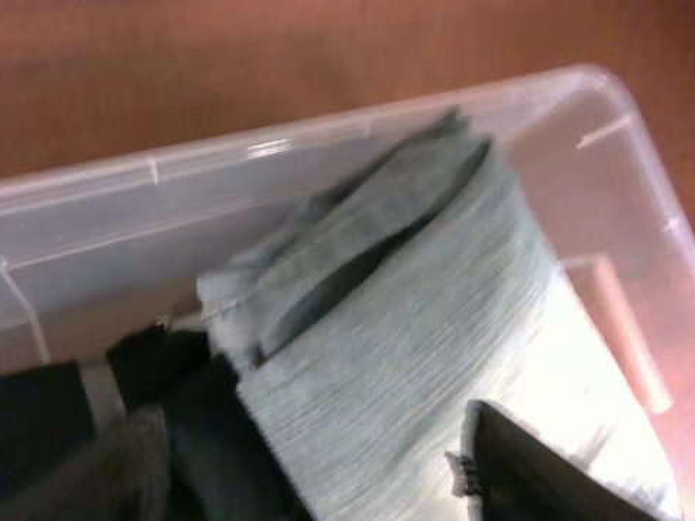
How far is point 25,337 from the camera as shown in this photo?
0.235 metres

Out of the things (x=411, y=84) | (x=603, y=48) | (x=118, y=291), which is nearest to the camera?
(x=118, y=291)

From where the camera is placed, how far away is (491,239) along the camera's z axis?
20.7cm

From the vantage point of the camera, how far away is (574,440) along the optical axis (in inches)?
8.88

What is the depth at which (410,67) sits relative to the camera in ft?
1.259

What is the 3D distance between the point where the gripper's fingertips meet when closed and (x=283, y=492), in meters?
0.119

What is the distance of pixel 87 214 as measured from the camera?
0.501 ft

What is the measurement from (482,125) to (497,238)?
0.215ft

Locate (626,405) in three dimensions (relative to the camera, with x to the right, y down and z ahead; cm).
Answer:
(13.8, 7.2, 23.9)

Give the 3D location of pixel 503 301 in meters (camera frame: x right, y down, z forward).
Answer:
(0.066, 0.018, 0.205)

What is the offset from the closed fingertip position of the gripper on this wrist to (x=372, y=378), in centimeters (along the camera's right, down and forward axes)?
(1.6, 0.9, 7.6)

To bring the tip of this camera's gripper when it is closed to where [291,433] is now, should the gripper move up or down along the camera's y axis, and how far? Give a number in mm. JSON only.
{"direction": "down", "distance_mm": 24}

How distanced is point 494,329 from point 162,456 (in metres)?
0.146

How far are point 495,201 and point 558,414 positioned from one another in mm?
102

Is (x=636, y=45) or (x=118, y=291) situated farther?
(x=636, y=45)

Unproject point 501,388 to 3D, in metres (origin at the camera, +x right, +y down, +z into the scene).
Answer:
(0.065, 0.054, 0.203)

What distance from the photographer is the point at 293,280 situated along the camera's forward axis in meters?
0.166

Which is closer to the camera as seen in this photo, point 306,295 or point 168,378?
point 306,295

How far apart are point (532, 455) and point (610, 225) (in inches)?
9.58

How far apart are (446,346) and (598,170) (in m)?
0.154

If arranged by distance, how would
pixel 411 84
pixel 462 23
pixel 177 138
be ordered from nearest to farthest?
pixel 177 138, pixel 411 84, pixel 462 23

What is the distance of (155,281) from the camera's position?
0.857ft

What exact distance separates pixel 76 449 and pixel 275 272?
115 millimetres

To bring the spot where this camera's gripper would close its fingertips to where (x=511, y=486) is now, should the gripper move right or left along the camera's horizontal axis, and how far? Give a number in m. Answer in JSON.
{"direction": "right", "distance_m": 0.033}

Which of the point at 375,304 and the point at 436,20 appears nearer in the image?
the point at 375,304

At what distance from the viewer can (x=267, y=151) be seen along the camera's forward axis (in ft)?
0.553

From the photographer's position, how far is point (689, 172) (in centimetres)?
49.6
